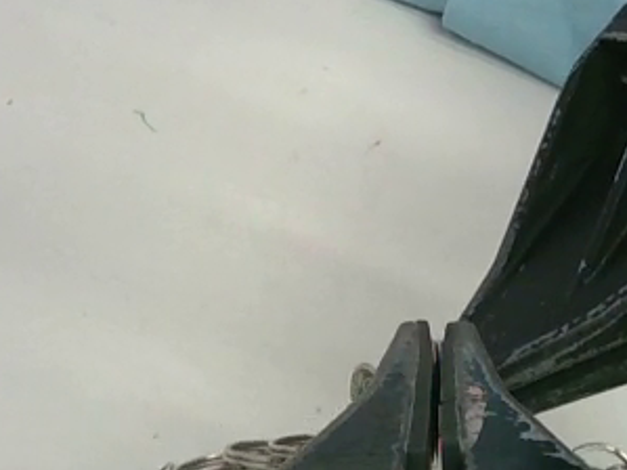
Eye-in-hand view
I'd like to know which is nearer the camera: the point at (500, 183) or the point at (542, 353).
the point at (542, 353)
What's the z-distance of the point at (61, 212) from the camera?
~14.0 in
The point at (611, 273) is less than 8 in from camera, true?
yes
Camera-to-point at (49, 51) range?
~16.7 in
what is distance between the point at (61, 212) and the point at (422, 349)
~10.2 in
